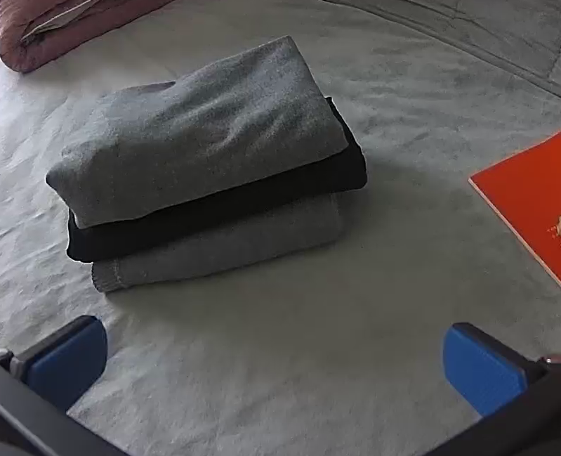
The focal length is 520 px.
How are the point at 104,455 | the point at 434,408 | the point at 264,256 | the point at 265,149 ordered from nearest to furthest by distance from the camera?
the point at 104,455 < the point at 434,408 < the point at 265,149 < the point at 264,256

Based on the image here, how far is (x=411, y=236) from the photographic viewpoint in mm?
381

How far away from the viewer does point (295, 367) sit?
1.065 ft

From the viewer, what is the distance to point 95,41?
80.0 centimetres

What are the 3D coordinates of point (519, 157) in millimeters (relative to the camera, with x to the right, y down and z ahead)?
(203, -58, 408)

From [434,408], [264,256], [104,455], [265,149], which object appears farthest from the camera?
[264,256]

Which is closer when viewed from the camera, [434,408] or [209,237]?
[434,408]

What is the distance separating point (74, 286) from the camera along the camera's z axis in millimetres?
407

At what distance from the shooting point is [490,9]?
0.503 meters

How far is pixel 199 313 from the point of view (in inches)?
14.57

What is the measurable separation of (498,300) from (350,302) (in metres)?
0.102

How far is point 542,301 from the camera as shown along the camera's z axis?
315 mm

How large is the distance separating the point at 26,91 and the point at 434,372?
2.300 ft

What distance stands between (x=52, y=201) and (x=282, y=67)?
10.81 inches

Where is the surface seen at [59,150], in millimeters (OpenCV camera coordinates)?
(-255, -87, 560)

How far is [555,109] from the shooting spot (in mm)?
438

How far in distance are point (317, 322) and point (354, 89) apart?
0.271 metres

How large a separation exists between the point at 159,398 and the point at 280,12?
0.558m

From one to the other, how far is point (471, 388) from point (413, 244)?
0.268 meters

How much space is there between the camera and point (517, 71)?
478mm

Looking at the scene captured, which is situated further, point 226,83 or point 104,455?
point 226,83

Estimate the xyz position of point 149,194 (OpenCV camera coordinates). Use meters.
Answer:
(-0.089, -0.023, 0.349)
